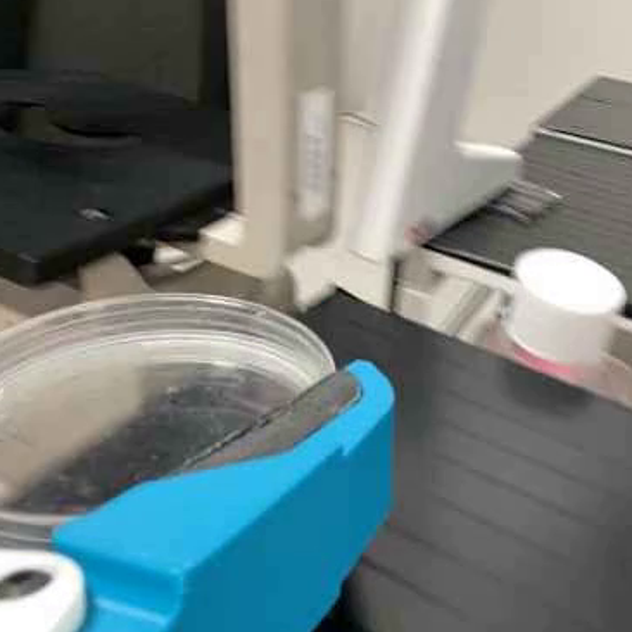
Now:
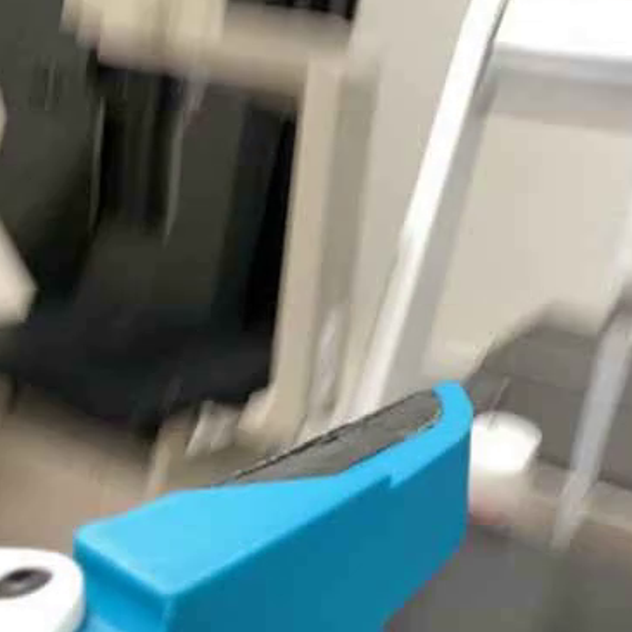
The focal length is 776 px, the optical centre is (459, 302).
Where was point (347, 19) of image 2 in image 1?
out of view
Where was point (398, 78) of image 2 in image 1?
out of view
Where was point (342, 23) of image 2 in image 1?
out of view
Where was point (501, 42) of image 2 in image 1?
out of view
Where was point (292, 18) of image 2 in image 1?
out of view
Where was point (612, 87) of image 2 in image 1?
out of view
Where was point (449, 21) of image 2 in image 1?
out of view
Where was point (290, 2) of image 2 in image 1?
out of view
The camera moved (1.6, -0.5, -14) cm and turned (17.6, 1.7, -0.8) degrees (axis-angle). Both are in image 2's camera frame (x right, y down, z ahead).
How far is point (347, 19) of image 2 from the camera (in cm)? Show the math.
In image 1: out of view, so can't triangulate
Depth by eye ≈ 120.1 cm
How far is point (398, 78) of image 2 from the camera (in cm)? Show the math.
In image 1: out of view, so can't triangulate
Depth by eye ≈ 119.6 cm
